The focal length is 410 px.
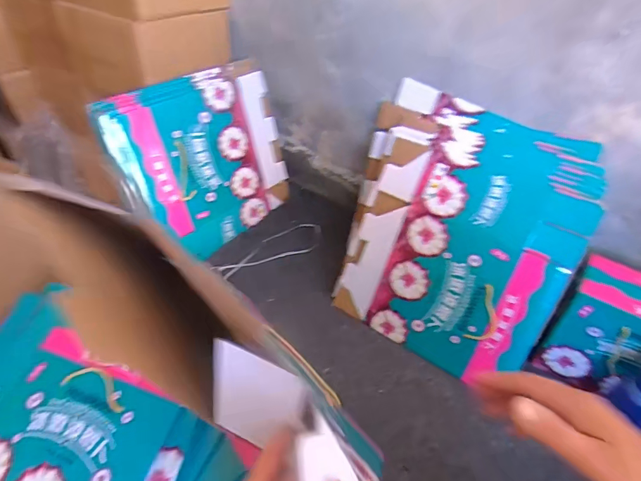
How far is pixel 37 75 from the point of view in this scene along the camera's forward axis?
138.3cm

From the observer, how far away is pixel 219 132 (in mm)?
1126

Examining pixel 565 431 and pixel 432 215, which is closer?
pixel 565 431

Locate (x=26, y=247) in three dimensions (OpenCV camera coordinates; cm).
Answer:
(-73.1, 1.8, 102.0)

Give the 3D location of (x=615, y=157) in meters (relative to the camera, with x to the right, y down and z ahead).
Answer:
(0.628, -0.177, 0.870)

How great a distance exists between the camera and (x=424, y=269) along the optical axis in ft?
3.215

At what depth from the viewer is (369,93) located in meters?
1.074

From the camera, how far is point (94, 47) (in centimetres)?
114.9

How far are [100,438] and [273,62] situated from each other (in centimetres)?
100.0

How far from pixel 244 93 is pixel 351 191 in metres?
0.426

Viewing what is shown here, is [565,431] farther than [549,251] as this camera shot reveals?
No

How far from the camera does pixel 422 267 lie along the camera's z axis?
98.1 centimetres

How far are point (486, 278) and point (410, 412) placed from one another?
0.333 m

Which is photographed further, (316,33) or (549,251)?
(316,33)

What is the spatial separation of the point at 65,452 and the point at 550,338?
99.4 centimetres

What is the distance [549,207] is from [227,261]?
85.1 cm

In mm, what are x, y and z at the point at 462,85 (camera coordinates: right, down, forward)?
(322, -352, 931)

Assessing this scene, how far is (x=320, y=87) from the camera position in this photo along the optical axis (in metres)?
1.135

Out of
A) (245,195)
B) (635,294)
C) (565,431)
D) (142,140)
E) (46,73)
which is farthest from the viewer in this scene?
(46,73)

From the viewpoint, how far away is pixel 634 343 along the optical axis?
81.9 centimetres

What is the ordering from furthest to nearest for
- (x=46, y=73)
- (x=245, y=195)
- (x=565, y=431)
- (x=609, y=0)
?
(x=46, y=73)
(x=245, y=195)
(x=609, y=0)
(x=565, y=431)

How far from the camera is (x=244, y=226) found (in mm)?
1261

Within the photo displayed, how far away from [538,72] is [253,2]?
733mm
